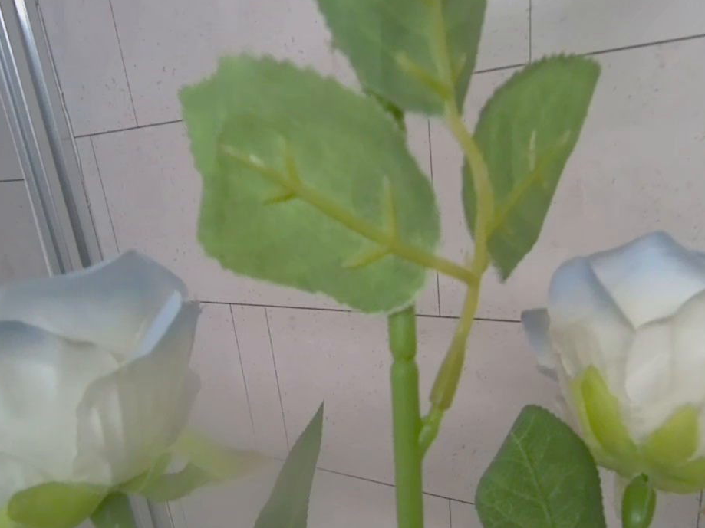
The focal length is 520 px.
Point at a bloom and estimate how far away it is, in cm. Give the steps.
Position in the image: (21, 399)
Endpoints: (1, 288), (74, 524)
Span in pixels = √((74 - 1)² + (524 - 288)²) = 247 px
Real span ≈ 5.1 cm
Depth = focal length · real span / span in pixels = 520 · 5.1 / 247 = 10.7 cm
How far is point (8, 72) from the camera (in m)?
0.41
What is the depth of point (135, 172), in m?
0.41
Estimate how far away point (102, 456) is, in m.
0.12
